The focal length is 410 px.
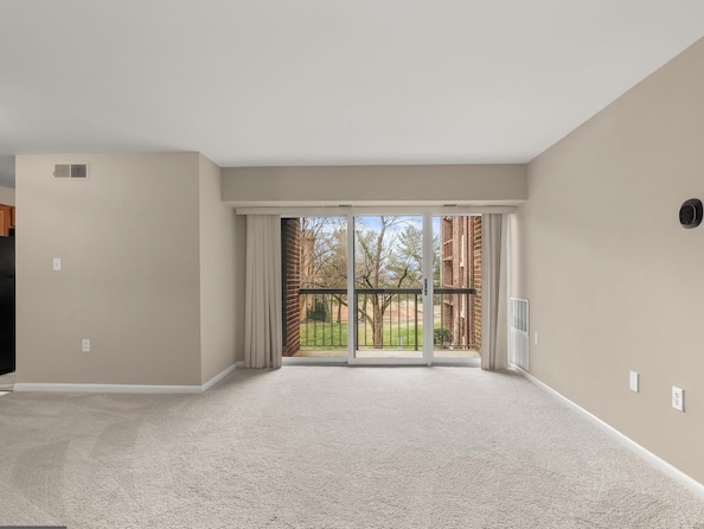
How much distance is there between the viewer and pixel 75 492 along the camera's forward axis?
213 cm

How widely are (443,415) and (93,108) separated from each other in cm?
351

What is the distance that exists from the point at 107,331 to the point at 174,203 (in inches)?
55.7

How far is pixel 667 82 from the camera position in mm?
2326

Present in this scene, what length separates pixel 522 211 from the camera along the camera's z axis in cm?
463

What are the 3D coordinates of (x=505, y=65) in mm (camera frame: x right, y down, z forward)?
(872, -1128, 2352)

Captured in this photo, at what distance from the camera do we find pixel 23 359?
4.04 metres

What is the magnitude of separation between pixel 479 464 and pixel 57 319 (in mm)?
4044

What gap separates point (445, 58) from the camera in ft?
7.46

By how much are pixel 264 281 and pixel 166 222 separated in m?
1.40

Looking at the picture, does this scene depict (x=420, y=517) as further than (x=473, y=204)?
No

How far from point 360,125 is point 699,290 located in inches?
94.8

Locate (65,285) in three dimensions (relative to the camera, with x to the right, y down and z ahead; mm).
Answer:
(-2807, 204, 4032)

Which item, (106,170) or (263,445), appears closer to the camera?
(263,445)

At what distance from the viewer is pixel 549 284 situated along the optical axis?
390 centimetres

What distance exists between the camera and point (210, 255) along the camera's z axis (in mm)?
4237

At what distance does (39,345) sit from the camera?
404cm

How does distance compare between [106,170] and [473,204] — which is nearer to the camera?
[106,170]

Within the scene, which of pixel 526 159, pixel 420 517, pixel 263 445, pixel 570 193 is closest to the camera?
pixel 420 517

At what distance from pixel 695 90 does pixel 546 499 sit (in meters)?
2.24

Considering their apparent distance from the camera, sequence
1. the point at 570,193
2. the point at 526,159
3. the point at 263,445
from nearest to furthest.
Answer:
the point at 263,445
the point at 570,193
the point at 526,159

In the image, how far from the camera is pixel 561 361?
3.66 m

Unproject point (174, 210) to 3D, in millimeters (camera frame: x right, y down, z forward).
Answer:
(-1704, -518, 3964)
